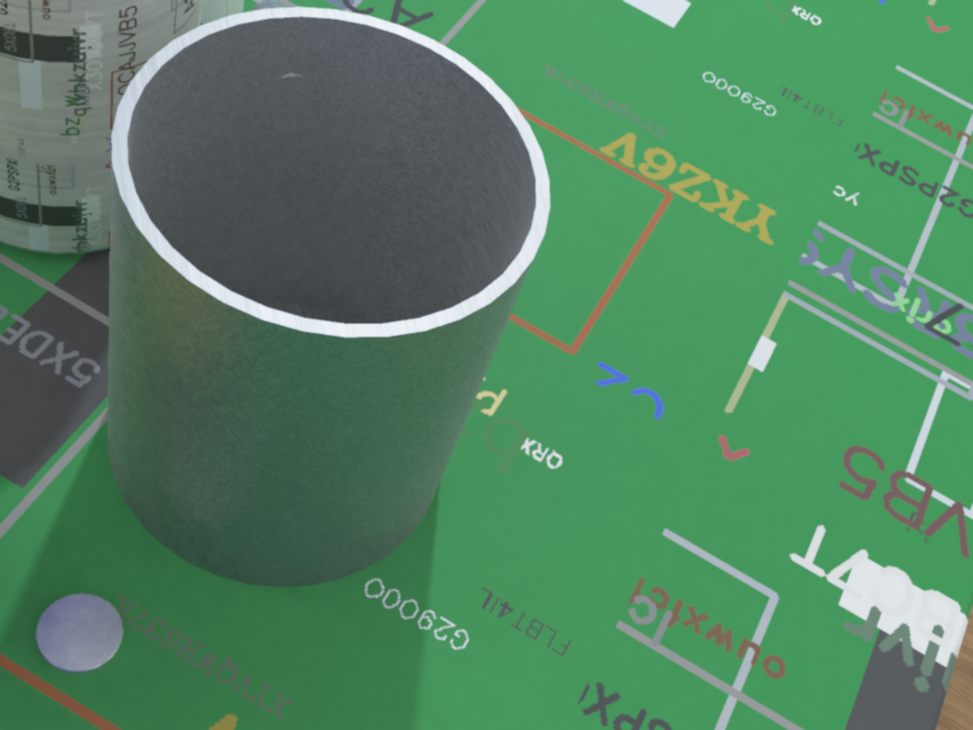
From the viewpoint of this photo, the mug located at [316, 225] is 359 mm away.
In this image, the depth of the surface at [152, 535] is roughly 340 mm.
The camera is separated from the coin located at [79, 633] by 319 mm.
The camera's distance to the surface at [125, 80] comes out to 333 mm.
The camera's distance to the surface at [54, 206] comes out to 361 mm.
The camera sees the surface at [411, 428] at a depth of 291 mm.
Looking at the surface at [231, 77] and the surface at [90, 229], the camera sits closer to the surface at [231, 77].
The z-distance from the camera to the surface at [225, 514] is 312 mm.
